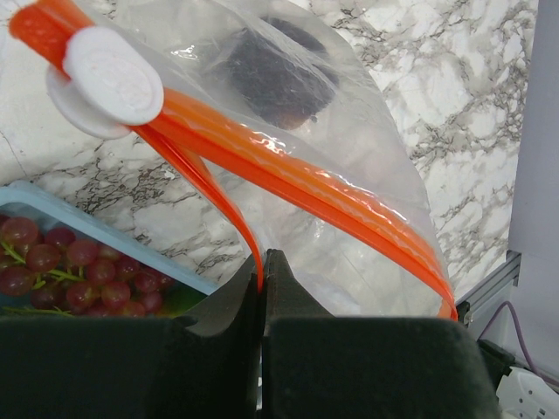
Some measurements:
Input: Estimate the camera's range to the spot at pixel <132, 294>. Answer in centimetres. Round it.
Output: Depth: 25 centimetres.
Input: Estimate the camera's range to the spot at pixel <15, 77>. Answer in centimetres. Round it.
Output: Depth: 21 centimetres.
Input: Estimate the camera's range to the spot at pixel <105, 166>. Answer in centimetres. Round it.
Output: Depth: 25 centimetres.
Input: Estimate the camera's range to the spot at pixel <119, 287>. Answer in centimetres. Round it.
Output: Depth: 24 centimetres.
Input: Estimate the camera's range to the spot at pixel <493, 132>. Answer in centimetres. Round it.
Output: Depth: 57 centimetres.
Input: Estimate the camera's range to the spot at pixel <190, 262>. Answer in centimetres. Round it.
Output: Depth: 31 centimetres.
